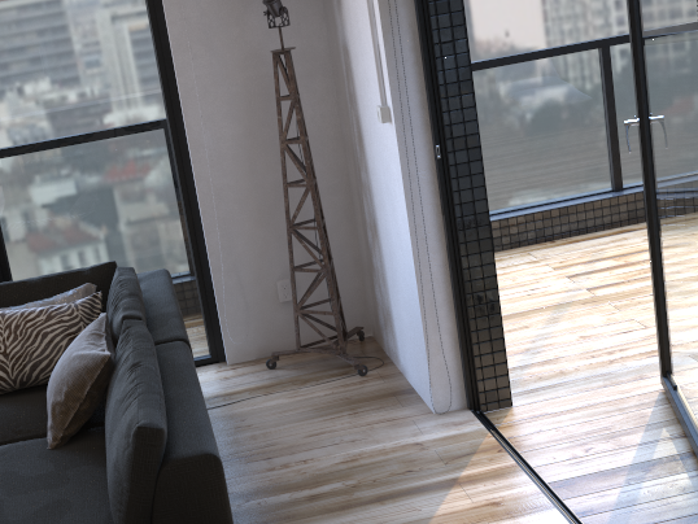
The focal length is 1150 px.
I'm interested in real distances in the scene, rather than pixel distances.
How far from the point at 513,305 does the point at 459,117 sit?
5.46 feet

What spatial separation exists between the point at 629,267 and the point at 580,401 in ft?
5.34

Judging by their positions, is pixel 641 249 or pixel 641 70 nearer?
pixel 641 70

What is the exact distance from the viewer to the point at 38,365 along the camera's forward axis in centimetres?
418

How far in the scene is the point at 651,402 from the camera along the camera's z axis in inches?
175

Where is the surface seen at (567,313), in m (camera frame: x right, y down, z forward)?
(1.01, 0.23, 5.47)

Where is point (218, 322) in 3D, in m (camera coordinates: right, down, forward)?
(-0.60, 0.28, 5.30)

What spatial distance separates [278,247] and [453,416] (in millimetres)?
1238

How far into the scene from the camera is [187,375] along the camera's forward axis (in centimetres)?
360

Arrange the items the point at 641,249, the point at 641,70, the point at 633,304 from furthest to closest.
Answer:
1. the point at 641,249
2. the point at 633,304
3. the point at 641,70

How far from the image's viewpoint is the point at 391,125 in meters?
4.23

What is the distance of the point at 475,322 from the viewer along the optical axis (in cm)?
444

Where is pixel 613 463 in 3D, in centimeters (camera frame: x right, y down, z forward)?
(88, 68, 402)

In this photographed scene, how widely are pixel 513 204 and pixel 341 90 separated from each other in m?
1.95

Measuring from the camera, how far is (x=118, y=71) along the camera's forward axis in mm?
4955

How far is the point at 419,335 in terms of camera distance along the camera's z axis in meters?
4.47

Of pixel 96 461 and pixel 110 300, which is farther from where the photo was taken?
pixel 110 300

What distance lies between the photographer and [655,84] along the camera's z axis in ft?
12.7

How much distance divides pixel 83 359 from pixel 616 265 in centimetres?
322

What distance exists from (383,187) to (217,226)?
932 mm

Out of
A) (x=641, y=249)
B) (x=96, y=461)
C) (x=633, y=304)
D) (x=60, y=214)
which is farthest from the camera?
(x=641, y=249)

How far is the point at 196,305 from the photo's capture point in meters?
5.29

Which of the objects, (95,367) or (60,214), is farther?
(60,214)
